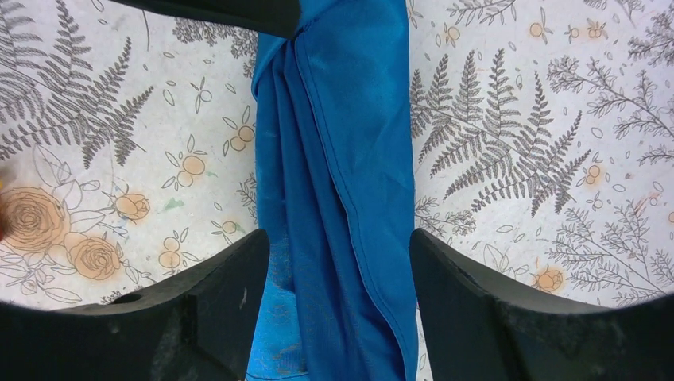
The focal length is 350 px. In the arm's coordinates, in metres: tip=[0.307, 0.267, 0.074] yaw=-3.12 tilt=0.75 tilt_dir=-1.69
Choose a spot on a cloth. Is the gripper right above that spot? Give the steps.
Cloth: at (335, 333)
Going straight down, the gripper lands at: (330, 217)
Error right in the picture: about 0.003 m
Error up in the picture: about -0.068 m
Picture right, in the arm's axes = (cos(yaw), sin(yaw)) = (cos(-3.12), sin(-3.12)) = (-1.000, -0.022)
Picture up, in the arm's axes = (-sin(yaw), cos(yaw)) = (0.022, -1.000)
Move = error right * picture right + error up * picture up = 0.003 * (-1.000, -0.022) + (-0.068) * (0.022, -1.000) = (-0.004, 0.068) m
New position = tip + move = (0.307, 0.267) + (-0.004, 0.068) = (0.303, 0.335) m
Length of the move = sqrt((-0.004)^2 + 0.068^2) = 0.068 m
Lined up (within 0.02 m)? 0.068 >= 0.02, so no
